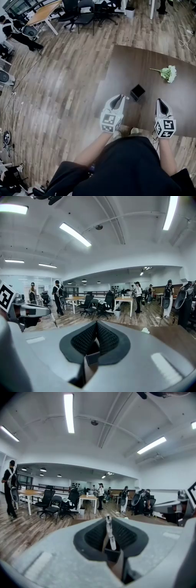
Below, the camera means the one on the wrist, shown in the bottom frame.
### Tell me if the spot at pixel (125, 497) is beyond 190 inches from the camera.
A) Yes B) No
B

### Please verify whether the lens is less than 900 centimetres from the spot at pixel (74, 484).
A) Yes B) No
A

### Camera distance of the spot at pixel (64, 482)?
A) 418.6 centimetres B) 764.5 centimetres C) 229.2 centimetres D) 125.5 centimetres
A

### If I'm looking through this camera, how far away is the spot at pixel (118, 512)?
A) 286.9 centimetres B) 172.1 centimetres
A

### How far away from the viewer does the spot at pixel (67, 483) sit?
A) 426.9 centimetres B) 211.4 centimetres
A

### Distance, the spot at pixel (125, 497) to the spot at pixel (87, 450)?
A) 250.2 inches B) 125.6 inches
B

